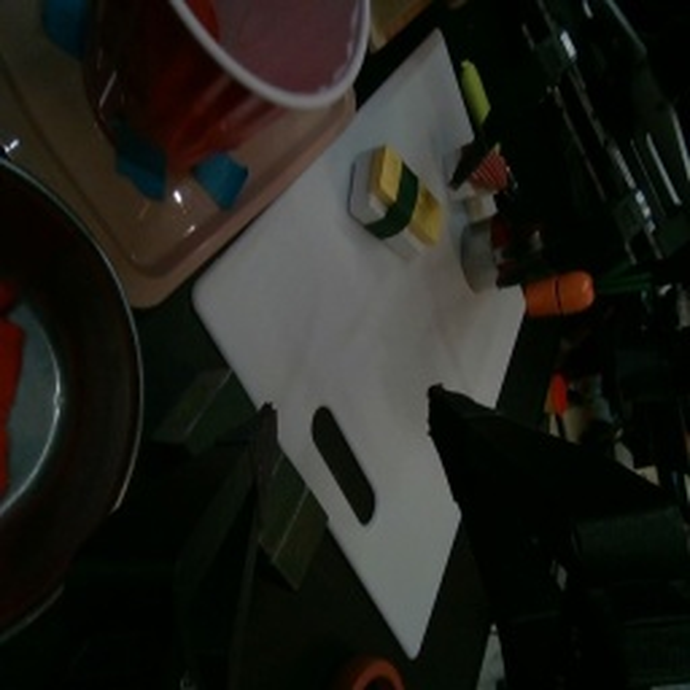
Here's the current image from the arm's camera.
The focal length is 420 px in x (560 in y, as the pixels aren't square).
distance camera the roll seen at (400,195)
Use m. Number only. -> 0.300
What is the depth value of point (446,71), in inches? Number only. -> 16.8
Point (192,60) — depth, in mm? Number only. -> 134
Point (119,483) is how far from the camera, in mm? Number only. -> 150
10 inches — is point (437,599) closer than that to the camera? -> no
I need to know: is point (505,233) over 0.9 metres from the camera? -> no
